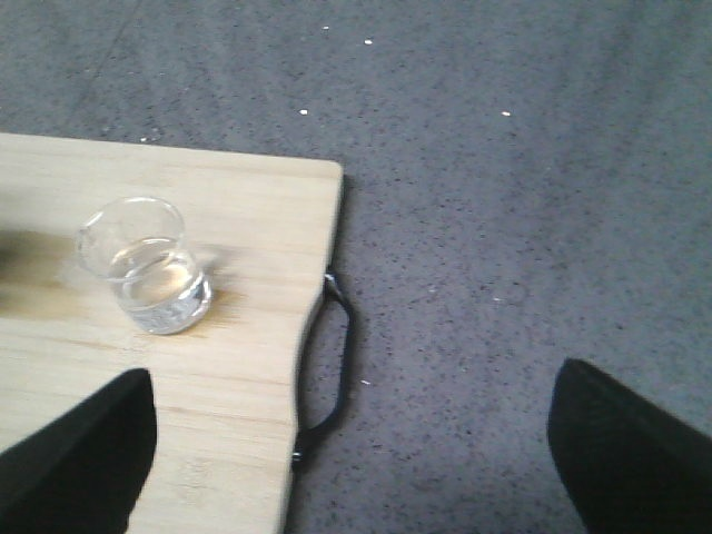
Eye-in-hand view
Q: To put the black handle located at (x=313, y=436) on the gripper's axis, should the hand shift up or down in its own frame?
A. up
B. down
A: B.
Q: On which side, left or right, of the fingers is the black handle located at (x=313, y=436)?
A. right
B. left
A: B.
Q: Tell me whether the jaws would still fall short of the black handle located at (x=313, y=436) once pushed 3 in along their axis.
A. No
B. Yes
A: B.
